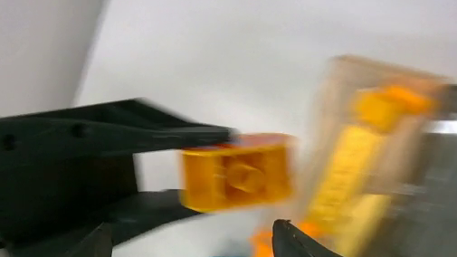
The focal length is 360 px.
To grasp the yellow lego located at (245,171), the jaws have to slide right.
